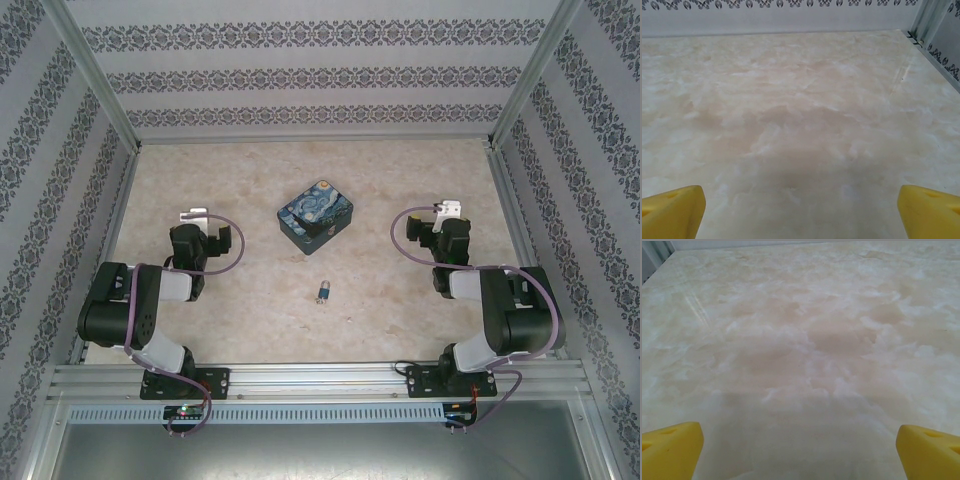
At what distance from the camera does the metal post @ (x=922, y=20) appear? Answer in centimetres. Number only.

41.1

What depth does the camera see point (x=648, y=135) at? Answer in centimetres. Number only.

21.8

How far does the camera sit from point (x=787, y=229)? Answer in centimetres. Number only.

15.7

